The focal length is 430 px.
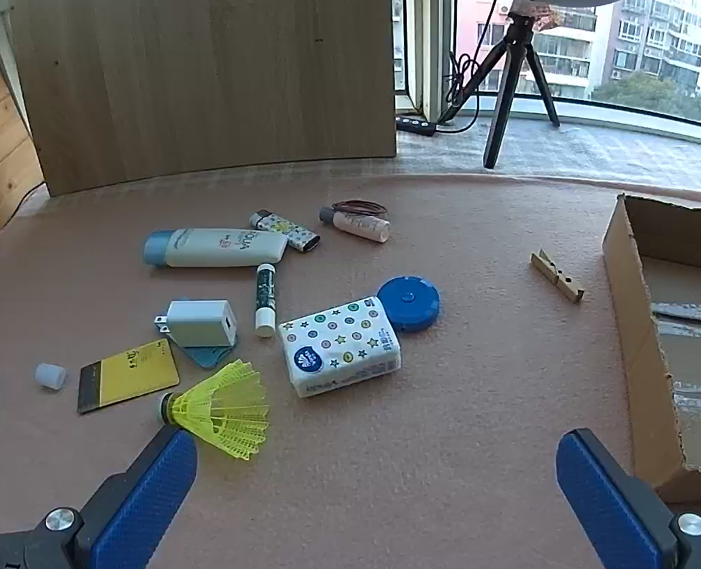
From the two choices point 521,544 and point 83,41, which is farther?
point 83,41

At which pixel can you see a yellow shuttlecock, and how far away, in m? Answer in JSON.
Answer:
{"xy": [227, 411], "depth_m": 0.252}

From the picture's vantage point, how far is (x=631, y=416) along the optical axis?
0.24 m

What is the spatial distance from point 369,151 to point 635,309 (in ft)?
1.14

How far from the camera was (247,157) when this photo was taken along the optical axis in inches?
20.08

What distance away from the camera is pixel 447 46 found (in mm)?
491

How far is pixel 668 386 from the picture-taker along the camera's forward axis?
0.19m

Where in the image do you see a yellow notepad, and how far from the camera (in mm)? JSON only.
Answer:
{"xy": [130, 376], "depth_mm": 306}

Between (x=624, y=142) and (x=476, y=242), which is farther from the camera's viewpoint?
(x=624, y=142)

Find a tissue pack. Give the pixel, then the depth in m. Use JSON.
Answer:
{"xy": [342, 347], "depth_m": 0.279}

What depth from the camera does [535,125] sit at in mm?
556

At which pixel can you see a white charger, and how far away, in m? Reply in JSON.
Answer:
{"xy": [199, 322], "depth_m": 0.295}

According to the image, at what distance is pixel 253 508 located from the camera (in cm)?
23.2

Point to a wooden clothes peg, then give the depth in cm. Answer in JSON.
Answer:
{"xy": [558, 276], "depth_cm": 32.8}

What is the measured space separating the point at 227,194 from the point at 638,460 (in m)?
0.47

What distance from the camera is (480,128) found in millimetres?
550

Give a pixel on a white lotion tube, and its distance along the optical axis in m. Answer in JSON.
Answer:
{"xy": [217, 248], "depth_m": 0.370}

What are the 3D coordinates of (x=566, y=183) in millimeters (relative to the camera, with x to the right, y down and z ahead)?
(247, -120, 444)

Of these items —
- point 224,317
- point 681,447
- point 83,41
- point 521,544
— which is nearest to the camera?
point 681,447

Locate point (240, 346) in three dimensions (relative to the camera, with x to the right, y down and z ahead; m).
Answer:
(-0.084, 0.047, 0.321)

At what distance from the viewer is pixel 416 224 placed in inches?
15.92

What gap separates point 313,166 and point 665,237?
39.4 cm

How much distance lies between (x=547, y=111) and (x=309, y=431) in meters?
0.54
